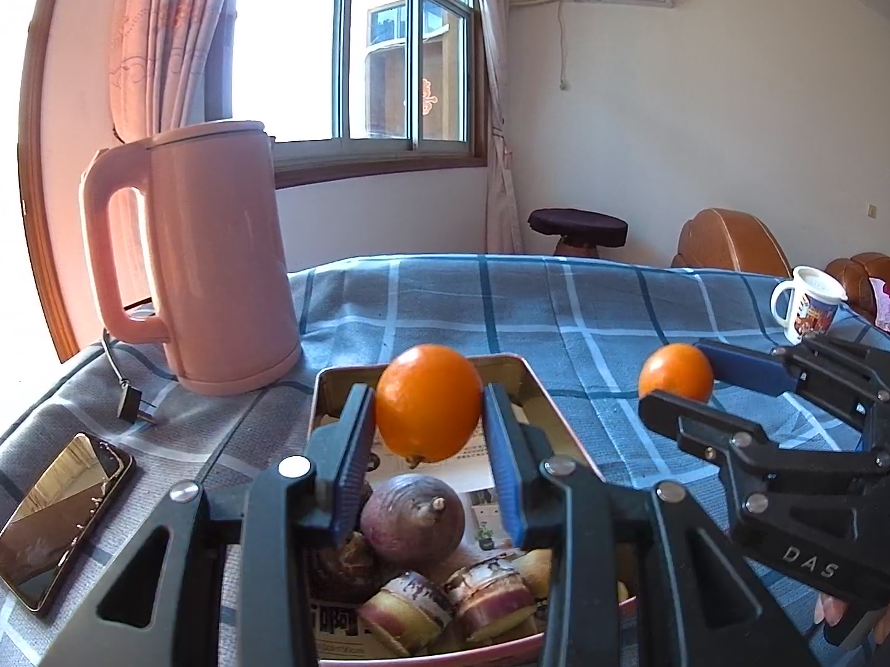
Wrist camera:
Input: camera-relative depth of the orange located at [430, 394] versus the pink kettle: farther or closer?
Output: Closer
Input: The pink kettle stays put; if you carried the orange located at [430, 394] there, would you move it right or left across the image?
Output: Left
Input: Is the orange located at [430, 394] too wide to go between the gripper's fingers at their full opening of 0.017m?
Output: Yes
